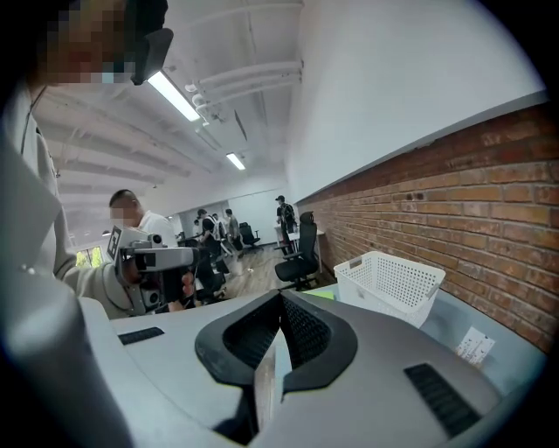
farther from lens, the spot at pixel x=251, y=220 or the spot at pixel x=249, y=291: the spot at pixel x=251, y=220
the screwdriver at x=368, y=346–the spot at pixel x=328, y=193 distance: screwdriver not visible
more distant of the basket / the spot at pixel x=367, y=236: the spot at pixel x=367, y=236
